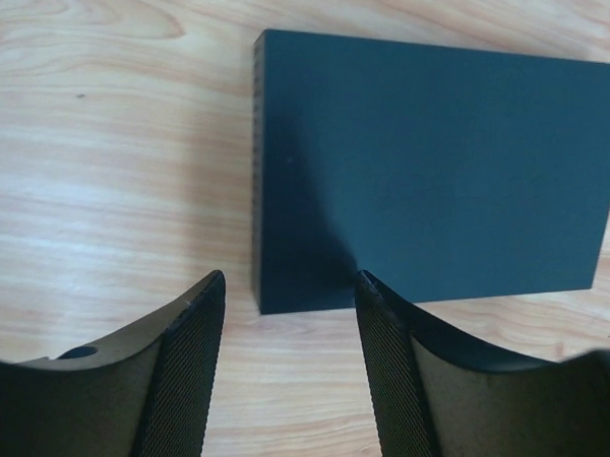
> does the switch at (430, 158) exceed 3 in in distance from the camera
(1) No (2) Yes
2
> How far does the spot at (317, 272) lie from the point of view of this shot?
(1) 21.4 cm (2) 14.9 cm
2
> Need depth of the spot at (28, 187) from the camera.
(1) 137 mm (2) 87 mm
1
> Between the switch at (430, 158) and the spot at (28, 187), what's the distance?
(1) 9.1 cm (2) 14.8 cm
2
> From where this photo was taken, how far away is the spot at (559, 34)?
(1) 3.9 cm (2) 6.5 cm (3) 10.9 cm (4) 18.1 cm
4
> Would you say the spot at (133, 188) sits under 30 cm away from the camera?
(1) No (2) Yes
2
